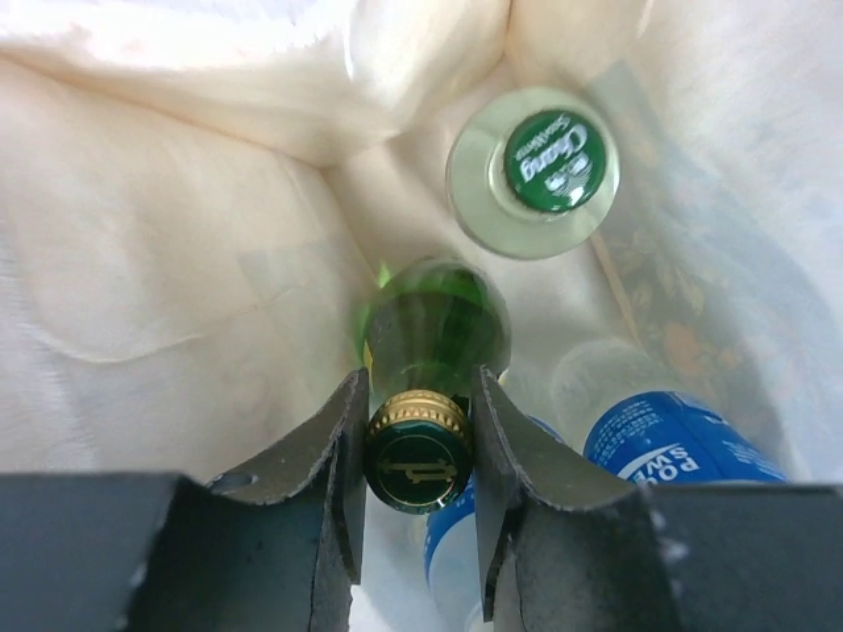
1. If detections are sorted by top-left-origin y in ascending order, which comes first, the Chang bottle at pixel x=534, y=174 or the green bottle at pixel x=437, y=321?
the Chang bottle
2. If the image is covered over from the top downward, is the green bottle at pixel x=437, y=321 hidden before the Chang bottle at pixel x=534, y=174?
no
3. Tapping the green cap at pixel x=555, y=154 on its right edge sends it which way, toward the centre or away from the centre of the image?
toward the centre
4. Placing a thin print of this photo face up on a lightbox and looking down, which side would the green cap at pixel x=555, y=154 appear on: right or left?
right
